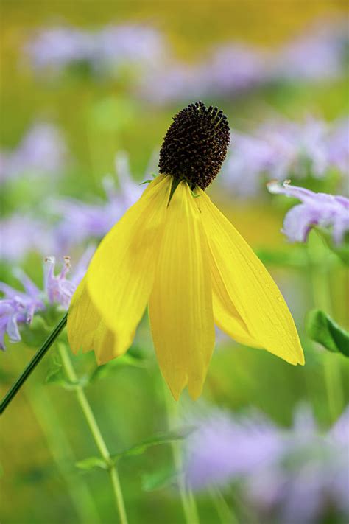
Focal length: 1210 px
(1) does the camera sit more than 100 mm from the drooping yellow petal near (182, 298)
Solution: Yes.
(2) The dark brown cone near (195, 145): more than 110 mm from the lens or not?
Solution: Yes.
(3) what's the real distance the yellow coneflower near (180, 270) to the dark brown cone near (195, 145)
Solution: 29 mm.
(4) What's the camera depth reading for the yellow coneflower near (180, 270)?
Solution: 235 mm.
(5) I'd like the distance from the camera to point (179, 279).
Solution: 234 mm.
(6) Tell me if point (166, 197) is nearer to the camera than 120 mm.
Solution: No.
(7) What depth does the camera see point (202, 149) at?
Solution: 248 mm.
